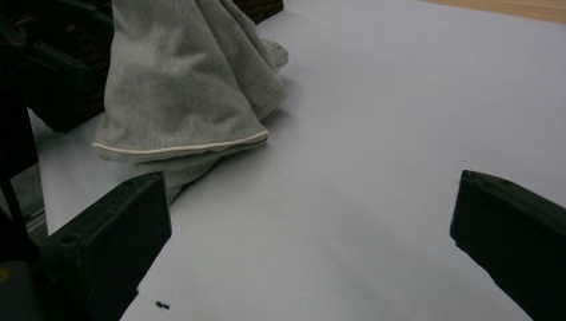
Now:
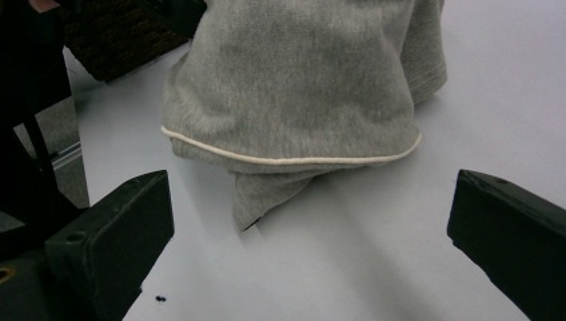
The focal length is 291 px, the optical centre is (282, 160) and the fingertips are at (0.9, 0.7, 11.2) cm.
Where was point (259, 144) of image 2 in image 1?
[139, 142]
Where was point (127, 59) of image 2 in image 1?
[80, 113]
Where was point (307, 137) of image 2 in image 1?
[171, 136]
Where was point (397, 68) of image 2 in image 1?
[215, 89]
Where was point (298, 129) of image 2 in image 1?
[165, 132]
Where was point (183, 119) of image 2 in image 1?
[103, 135]
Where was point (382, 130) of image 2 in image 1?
[218, 127]
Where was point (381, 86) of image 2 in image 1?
[205, 100]
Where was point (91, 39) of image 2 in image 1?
[49, 101]
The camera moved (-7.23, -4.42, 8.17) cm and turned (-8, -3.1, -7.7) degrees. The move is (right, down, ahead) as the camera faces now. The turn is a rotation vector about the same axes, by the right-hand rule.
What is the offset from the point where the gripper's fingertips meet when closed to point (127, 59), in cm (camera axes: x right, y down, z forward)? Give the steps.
In image 1: (80, 113)
Lens distortion: small, but the parallax is too slight for a reliable depth
Depth ≈ 28.9 cm
Right of the camera = (x - centre x) · depth / focal length = (127 - 282) · 28.9 / 291 = -15.4 cm
Down from the camera = (y - centre y) · depth / focal length = (59 - 160) · 28.9 / 291 = -10.0 cm
From the fingertips = (right, down, depth) - fingertips = (-15.4, -10.0, 28.9) - (0.9, 0.7, 11.2) = (-16.3, -10.7, 17.7) cm
Between the fingers? no
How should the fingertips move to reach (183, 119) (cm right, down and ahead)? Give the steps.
In image 1: (103, 135)
Lens distortion: small
Without the rotation = (103, 135) rotated by (8, 3.1, 7.7) degrees = (127, 72)
Parallax in x = 127 - 183 = -56 px
Pixels from centre = 127 - 282 = -155 px
Depth = (focal length · move right - pixels from centre · move ahead) / parallax = (291 · (-7.23) - (-155) · 8.17) / (-56) = (-2103.93 - (-1266.35)) / (-56) = -837.58 / (-56) = 15.0 cm
Right of the camera = (x - centre x) · depth / focal length = (183 - 282) · 15.0 / 291 = -5.1 cm
Down from the camera = (y - centre y) · depth / focal length = (119 - 160) · 15.0 / 291 = -2.1 cm
From the fingertips = (right, down, depth) - fingertips = (-5.1, -2.1, 15.0) - (0.9, 0.7, 11.2) = (-6.0, -2.8, 3.8) cm
Between the fingers? no
